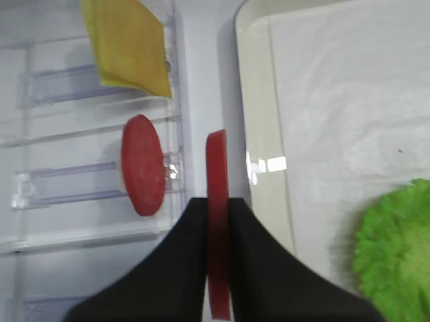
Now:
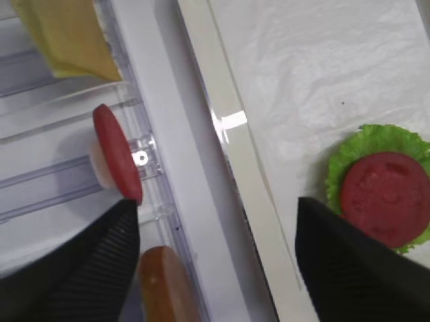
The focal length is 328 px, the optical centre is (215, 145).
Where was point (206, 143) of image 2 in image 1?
[238, 168]
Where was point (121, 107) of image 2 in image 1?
[166, 122]
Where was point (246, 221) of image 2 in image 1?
hidden
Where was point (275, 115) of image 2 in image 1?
[315, 151]
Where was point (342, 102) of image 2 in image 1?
[400, 151]
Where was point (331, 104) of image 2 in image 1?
[384, 150]
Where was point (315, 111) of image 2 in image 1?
[363, 155]
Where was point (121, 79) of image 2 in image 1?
[171, 96]
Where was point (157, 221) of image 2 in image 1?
hidden
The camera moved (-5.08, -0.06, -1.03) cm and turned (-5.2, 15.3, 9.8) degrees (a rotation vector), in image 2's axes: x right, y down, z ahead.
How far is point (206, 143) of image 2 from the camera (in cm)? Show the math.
Same point in image 1: (238, 168)
Lens distortion: small
Corrected for the turn = (238, 168) rotated by (5.2, -15.3, -9.8) degrees = (151, 142)
Shift in x = 151 − 206 = -55 px
Pixels from centre = 151 − 215 = -64 px
Depth = (focal length × move right − pixels from centre × move ahead) ÷ shift = (328 × (-5.08) − (-64) × (-1.03)) ÷ (-55) = (-1666.24 − 65.92) ÷ (-55) = -1732.16 ÷ (-55) = 31.5 cm
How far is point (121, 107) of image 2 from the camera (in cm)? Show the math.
Same point in image 1: (166, 122)
Lens distortion: small
Corrected for the turn = (166, 122) rotated by (5.2, -15.3, -9.8) degrees = (63, 106)
Shift in x = 63 − 121 = -58 px
Pixels from centre = 63 − 215 = -152 px
Depth = (focal length × move right − pixels from centre × move ahead) ÷ shift = (328 × (-5.08) − (-152) × (-1.03)) ÷ (-58) = (-1666.24 − 156.56) ÷ (-58) = -1822.8 ÷ (-58) = 31.4 cm
